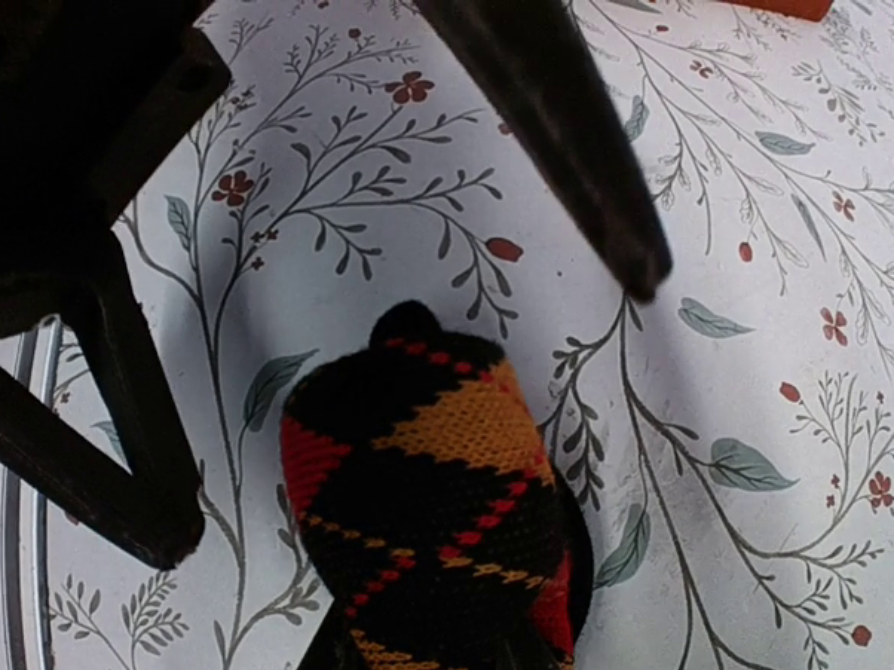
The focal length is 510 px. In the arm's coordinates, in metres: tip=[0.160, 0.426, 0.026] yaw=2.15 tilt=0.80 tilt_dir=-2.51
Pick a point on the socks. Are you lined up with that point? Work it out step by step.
Socks: pixel (426, 513)
Where the gripper would land if lowered vertically: (433, 598)
Offset right in the image ≈ 0.002 m
Offset up in the image ≈ 0.020 m
Image right, in the arm's axes = (cos(yaw), sin(yaw)) = (cos(2.15), sin(2.15)) = (-0.547, 0.837)
Image up, in the arm's axes = (-sin(yaw), cos(yaw)) = (-0.837, -0.547)
Move = offset right × image right + offset up × image up = 0.002 × (-0.547, 0.837) + 0.020 × (-0.837, -0.547) = (-0.018, -0.009) m
Target = tip + move = (0.160, 0.426) + (-0.018, -0.009) = (0.142, 0.417) m
Length of the move = √((-0.018)² + (-0.009)²) = 0.02012 m
Lined up (within 0.02 m)? 0.02012 ≥ 0.02, so no
